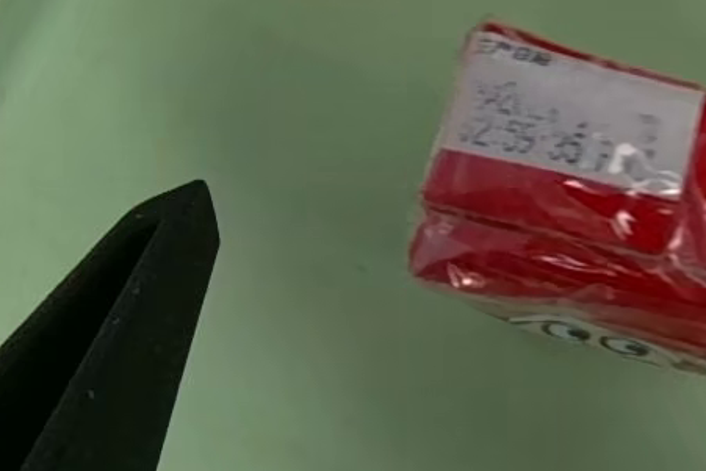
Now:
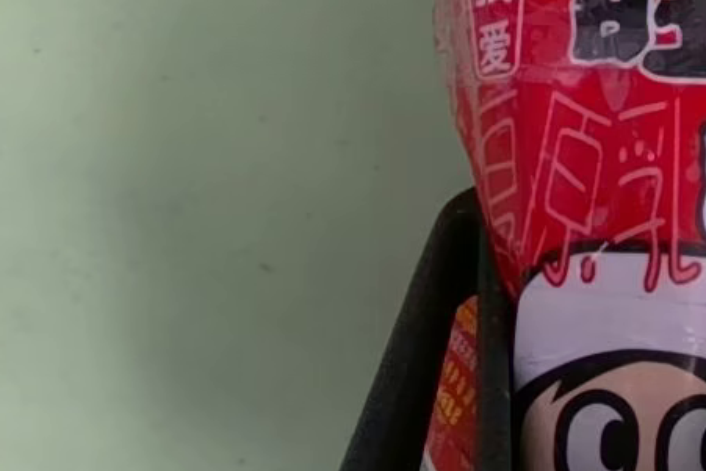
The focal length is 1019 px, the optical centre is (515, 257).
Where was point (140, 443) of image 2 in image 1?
[264, 397]
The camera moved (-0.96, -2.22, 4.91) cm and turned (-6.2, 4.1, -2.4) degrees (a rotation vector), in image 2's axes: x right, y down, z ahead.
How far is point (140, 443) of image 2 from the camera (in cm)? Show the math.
Same point in image 1: (264, 397)
Lens distortion: small
Corrected for the turn = (264, 397) rotated by (6.2, -4.1, 2.4) degrees = (184, 275)
Disparity in y = 275 - 443 = -168 px
Pixels from centre = 275 - 257 = 18 px
Depth = (focal length · move down - pixels from centre · move ahead) / disparity = (1019 · (-2.22) - 18 · 4.91) / (-168) = (-2262.18 - 88.38) / (-168) = -2350.56 / (-168) = 14.0 cm
